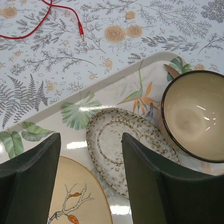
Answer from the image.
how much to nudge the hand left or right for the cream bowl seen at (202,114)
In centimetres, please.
Right by 17.8 centimetres
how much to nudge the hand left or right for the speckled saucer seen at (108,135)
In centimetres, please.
Right by 2.7 centimetres
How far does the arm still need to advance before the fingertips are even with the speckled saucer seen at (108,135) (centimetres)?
About 8.3 centimetres
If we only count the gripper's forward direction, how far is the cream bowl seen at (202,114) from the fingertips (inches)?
About 4.2 inches
